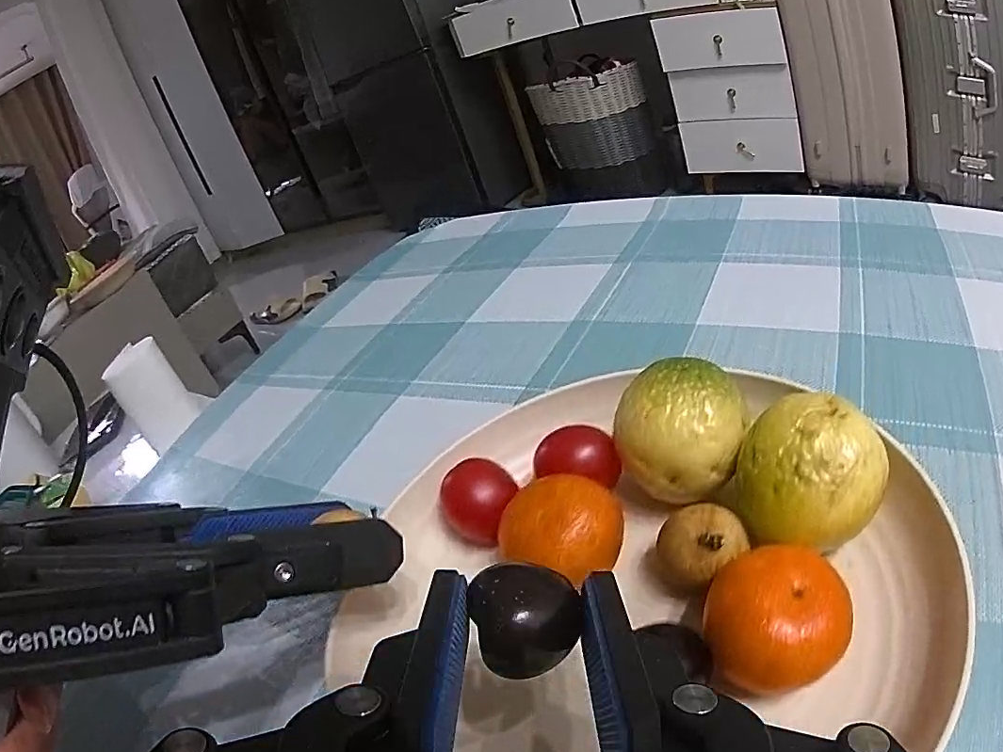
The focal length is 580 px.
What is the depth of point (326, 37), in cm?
159.0
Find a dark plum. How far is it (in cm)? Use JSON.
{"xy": [525, 621], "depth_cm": 11.4}
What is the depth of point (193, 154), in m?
2.438
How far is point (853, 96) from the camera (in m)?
1.054
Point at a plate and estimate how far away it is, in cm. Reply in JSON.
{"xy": [938, 648], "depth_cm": 11.9}
